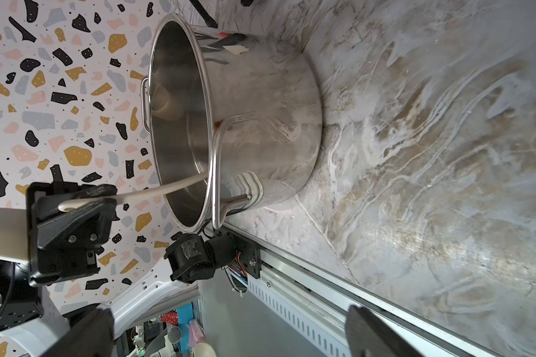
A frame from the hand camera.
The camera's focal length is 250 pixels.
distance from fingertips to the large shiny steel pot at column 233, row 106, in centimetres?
19.1
